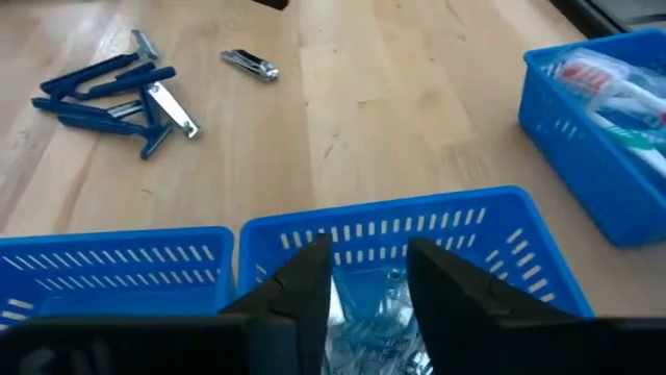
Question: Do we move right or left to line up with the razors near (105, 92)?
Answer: left

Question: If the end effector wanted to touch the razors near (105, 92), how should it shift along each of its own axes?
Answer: 23.8 centimetres to the left / 3.0 centimetres up / 24.7 centimetres forward

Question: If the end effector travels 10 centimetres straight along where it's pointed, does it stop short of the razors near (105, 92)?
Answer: yes

